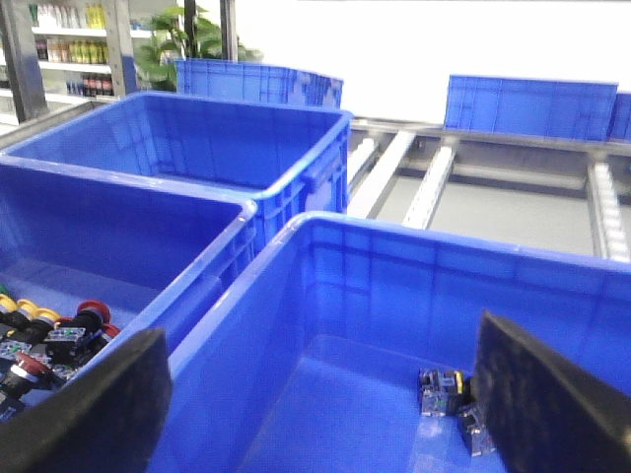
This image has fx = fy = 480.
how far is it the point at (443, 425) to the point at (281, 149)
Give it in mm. ~534 millimetres
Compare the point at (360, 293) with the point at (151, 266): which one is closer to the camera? The point at (360, 293)
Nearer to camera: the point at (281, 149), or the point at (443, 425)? The point at (443, 425)
